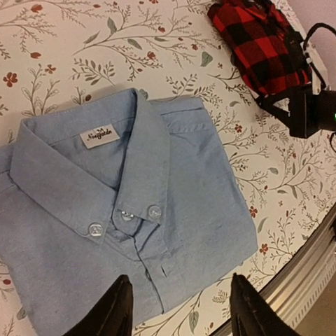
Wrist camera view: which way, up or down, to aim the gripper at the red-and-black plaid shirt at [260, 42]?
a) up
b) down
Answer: a) up
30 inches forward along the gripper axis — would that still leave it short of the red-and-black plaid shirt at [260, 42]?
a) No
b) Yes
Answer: a) No
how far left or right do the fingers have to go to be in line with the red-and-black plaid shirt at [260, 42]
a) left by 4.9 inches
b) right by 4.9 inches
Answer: b) right by 4.9 inches
